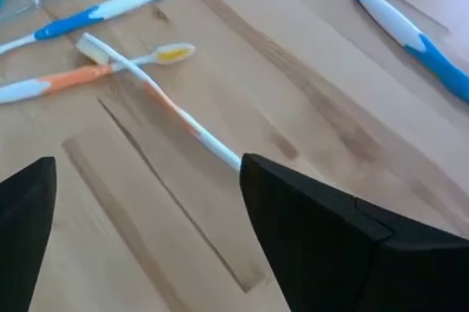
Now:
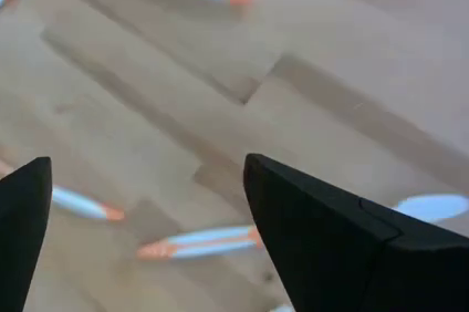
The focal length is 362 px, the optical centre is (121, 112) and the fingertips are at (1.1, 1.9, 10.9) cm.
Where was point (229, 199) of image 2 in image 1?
out of view
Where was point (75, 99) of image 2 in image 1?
[74, 218]
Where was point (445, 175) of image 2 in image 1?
out of view
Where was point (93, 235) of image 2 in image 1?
out of view
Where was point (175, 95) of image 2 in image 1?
[177, 255]
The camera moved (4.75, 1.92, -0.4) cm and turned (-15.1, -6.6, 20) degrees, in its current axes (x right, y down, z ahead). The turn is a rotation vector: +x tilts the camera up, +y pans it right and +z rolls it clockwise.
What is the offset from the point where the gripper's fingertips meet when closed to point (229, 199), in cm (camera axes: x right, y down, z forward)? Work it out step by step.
In image 1: out of view, so can't triangulate
Depth by eye ~ 23.0 cm
Right of the camera = (x - centre x) * depth / focal length = (229 - 121) * 23.0 / 362 = 6.9 cm
Down from the camera = (y - centre y) * depth / focal length = (199 - 112) * 23.0 / 362 = 5.5 cm
Offset = (right, down, depth) - fingertips = (6.9, 5.5, 23.0) - (1.1, 1.9, 10.9) = (5.8, 3.6, 12.1) cm
Between the fingers? no
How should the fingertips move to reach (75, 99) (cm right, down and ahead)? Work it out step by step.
In image 1: (74, 218)
Lens distortion: small
With the camera's turn undone = (74, 218) rotated by (15.1, 6.6, -20) degrees = (138, 123)
Shift in x = 138 - 75 = 63 px
Pixels from centre = 138 - 121 = 17 px
Depth = (focal length * move right - pixels from centre * move ahead) / shift = (362 * 4.75 - 17 * (-0.4)) / 63 = (1719.5 - (-6.8)) / 63 = 1726.3 / 63 = 27.4 cm
Right of the camera = (x - centre x) * depth / focal length = (75 - 121) * 27.4 / 362 = -3.5 cm
Down from the camera = (y - centre y) * depth / focal length = (99 - 112) * 27.4 / 362 = -1.0 cm
Offset = (right, down, depth) - fingertips = (-3.5, -1.0, 27.4) - (1.1, 1.9, 10.9) = (-4.6, -2.9, 16.5) cm
Between the fingers? no
